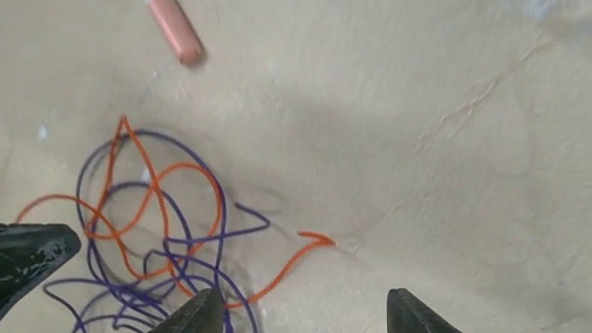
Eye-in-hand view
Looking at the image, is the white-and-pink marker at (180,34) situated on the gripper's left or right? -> left
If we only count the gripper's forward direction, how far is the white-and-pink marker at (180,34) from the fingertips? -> 139 millimeters
